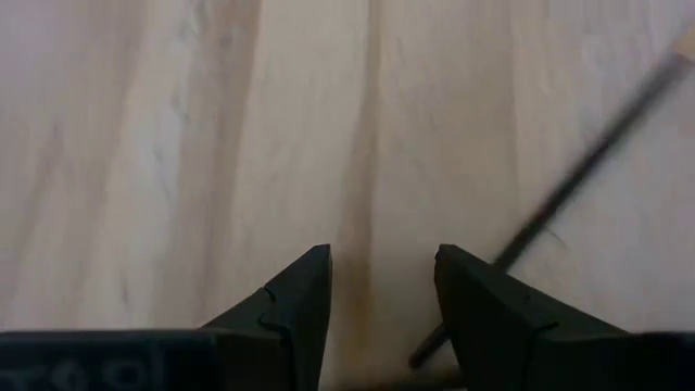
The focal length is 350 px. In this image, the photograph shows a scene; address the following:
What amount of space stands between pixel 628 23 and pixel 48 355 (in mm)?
147

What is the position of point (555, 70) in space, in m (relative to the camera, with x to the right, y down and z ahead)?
(0.060, -0.037, 0.101)

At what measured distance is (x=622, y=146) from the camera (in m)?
0.096

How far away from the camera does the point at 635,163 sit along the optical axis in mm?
95

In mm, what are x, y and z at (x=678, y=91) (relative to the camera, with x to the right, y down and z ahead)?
(92, -29, 98)

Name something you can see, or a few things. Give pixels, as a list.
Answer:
- thin dark brush (575, 186)

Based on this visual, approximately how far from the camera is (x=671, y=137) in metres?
0.096

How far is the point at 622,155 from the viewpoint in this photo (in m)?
0.095

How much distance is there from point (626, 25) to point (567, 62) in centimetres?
2.1

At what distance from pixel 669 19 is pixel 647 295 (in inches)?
3.16

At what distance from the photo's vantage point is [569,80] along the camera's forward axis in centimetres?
10.1

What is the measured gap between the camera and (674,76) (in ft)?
0.325

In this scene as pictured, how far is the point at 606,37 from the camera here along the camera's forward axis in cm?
10.3

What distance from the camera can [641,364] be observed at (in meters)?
0.038
